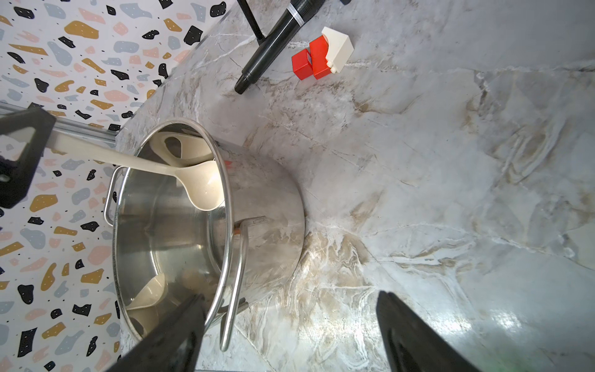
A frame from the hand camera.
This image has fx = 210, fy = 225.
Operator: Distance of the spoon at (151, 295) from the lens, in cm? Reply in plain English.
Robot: About 31.2 cm.
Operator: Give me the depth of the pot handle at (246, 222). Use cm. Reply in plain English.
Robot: I'd estimate 20.9 cm.
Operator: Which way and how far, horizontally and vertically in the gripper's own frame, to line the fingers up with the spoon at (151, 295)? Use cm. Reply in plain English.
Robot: In the end effector's frame, pointing the fingers straight at the spoon at (151, 295) calls for a shift of 21.4 cm to the left and 19.0 cm down.
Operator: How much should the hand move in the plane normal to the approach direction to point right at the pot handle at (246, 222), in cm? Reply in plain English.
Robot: In the end effector's frame, pointing the fingers straight at the pot handle at (246, 222) calls for a shift of 4.8 cm to the left and 3.7 cm down.
